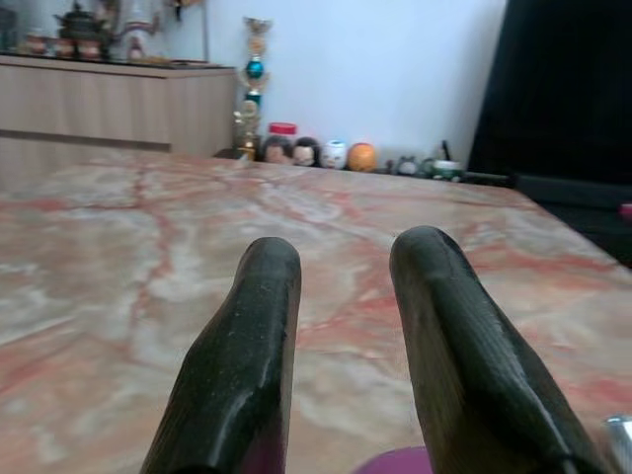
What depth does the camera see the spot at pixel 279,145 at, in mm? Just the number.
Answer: 1389
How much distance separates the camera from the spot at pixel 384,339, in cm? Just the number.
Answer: 36.4
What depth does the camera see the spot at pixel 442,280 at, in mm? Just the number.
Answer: 79
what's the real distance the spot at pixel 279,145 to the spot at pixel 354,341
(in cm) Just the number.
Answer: 112.1
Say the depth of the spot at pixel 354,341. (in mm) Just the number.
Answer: 358
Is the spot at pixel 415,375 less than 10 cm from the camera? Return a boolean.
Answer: true
